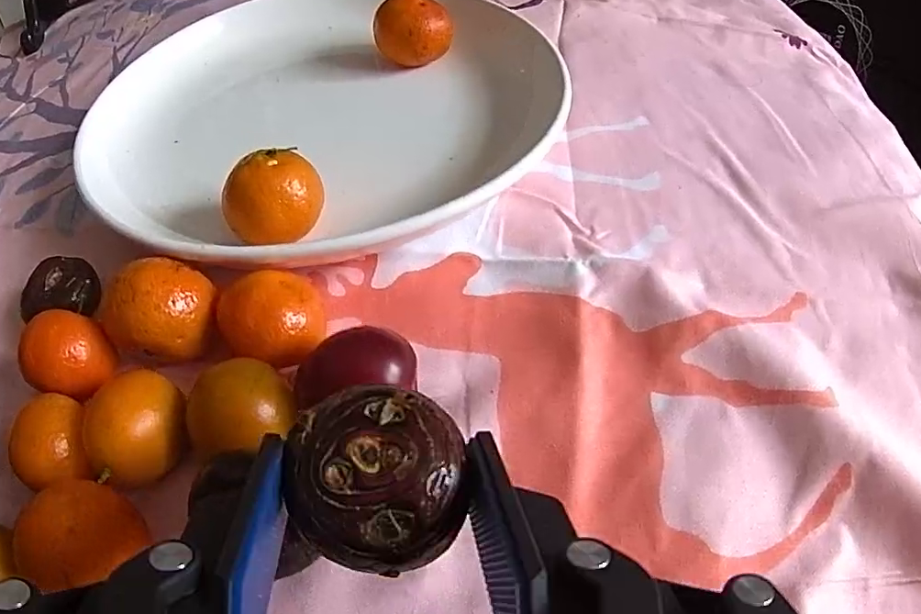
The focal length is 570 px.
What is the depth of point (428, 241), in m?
0.231
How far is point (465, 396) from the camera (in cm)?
18.6
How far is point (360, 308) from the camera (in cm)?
21.5
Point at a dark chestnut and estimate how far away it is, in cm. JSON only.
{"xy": [371, 492], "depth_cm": 10.1}
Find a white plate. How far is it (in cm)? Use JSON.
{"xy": [407, 148], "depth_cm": 26.3}
